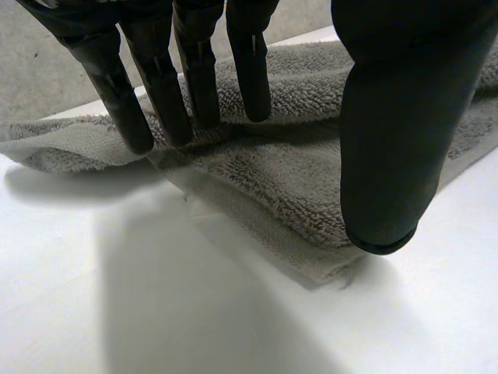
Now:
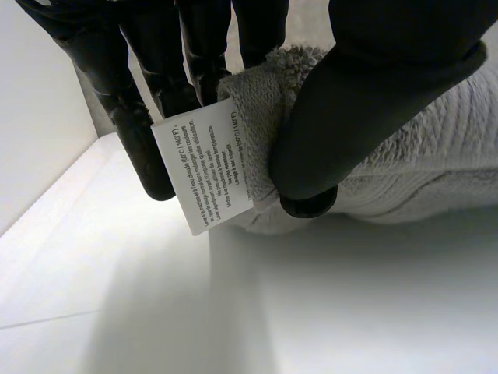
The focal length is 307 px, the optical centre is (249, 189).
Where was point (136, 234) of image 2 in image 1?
out of view
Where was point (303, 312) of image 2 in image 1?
[79, 363]
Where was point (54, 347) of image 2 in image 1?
out of view
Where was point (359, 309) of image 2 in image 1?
[164, 323]
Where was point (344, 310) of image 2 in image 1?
[142, 333]
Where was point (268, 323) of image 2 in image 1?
out of view
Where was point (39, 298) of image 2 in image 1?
out of view
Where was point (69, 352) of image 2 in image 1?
out of view
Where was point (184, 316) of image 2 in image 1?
out of view
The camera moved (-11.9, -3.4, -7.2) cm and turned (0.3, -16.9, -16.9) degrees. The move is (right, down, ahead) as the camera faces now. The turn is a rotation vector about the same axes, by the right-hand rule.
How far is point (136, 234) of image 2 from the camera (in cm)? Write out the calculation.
Same point in image 1: out of view, so can't triangulate
Estimated depth ≈ 35.1 cm
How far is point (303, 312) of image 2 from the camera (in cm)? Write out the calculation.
Same point in image 1: (79, 363)
Lens distortion: small
With the camera's turn undone = (79, 363) rotated by (-0.3, 16.9, 16.9) degrees = (146, 306)
Shift in x = 146 − 303 = -157 px
Pixels from centre = 146 − 249 = -103 px
Depth = (focal length × move right − pixels from centre × move ahead) ÷ shift = (307 × (-11.9) − (-103) × (-7.2)) ÷ (-157) = (-3653.3 − 741.6) ÷ (-157) = -4394.9 ÷ (-157) = 28.0 cm
